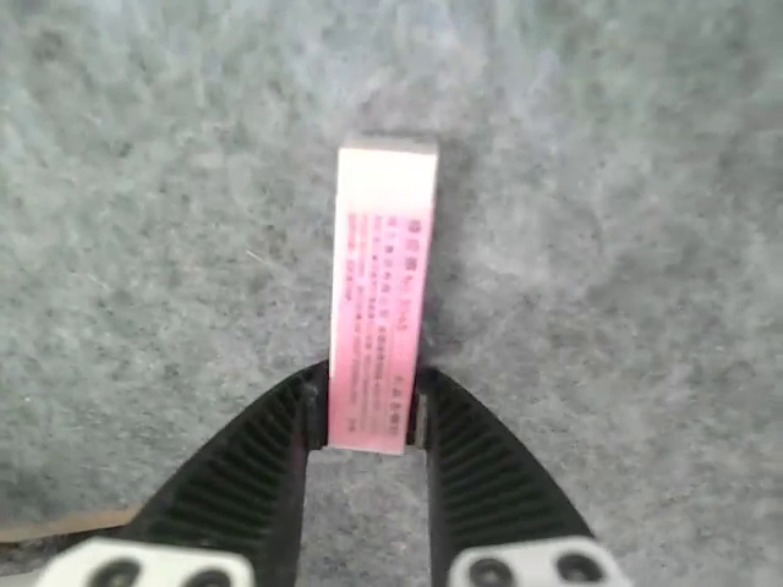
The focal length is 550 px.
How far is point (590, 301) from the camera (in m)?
0.115
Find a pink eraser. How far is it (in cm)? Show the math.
Position in the image: (383, 268)
Opposite edges: (332, 292), (422, 298)
Apparent span = sqrt((422 - 332)^2 + (298 - 292)^2) = 90 px
Real span: about 1.7 cm
Distance from the camera = focal length * real span / apparent span = 550 * 1.7 / 90 = 10.4 cm
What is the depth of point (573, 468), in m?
0.134
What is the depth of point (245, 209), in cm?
10.8
